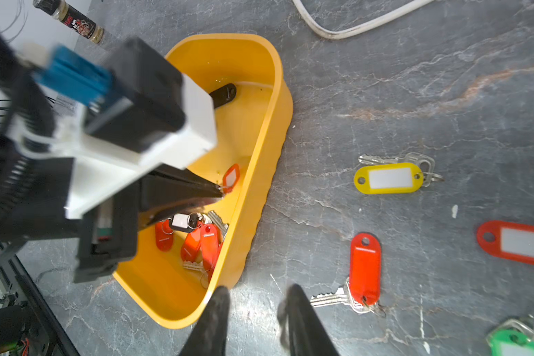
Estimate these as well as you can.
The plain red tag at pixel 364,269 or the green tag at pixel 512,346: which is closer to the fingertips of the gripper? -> The plain red tag
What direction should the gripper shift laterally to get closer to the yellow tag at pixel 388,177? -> Right
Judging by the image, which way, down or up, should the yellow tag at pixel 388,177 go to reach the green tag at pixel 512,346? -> Down
